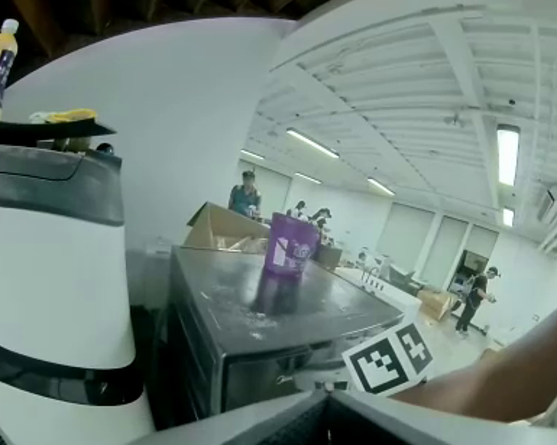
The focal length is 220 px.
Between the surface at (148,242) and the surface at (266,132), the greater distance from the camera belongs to the surface at (266,132).
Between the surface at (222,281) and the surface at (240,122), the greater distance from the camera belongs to the surface at (240,122).
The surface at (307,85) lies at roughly 283 centimetres from the camera.
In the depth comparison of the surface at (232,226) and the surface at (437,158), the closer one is the surface at (232,226).
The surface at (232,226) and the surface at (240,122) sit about 94 centimetres from each other.
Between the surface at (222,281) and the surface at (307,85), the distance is 307 centimetres.
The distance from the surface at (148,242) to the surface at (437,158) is 382 centimetres.
